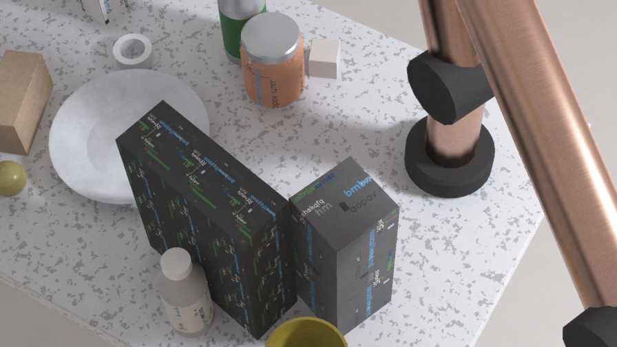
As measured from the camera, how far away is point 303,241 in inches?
41.45

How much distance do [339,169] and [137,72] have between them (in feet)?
1.32

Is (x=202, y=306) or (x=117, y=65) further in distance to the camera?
(x=117, y=65)

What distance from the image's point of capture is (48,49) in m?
1.38

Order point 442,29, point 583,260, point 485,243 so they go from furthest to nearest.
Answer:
point 485,243 > point 442,29 > point 583,260

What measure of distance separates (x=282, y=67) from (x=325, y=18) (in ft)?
0.56

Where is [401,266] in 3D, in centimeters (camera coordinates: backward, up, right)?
(-120.8, -10.4, 10.3)

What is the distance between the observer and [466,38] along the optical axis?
106.1 centimetres

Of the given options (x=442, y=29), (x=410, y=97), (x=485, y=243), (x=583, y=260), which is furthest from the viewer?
(x=410, y=97)

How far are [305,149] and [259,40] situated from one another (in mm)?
142

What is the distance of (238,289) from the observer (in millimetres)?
1081

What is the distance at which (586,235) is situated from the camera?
2.793 ft

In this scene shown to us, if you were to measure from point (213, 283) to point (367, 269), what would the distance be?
0.574ft

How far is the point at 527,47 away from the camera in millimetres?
873

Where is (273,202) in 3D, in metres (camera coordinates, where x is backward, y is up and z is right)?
(-0.996, -0.027, -0.032)

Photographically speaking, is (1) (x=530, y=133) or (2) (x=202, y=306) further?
(2) (x=202, y=306)

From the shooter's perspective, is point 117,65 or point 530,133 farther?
point 117,65

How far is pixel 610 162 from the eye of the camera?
197.1cm

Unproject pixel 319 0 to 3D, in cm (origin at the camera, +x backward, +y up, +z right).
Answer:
(-218.4, 34.9, 2.2)

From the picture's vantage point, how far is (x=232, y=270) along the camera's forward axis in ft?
3.44

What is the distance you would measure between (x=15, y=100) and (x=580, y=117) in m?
0.68

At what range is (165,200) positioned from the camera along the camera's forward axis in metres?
1.05

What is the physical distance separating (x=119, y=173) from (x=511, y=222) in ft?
1.51
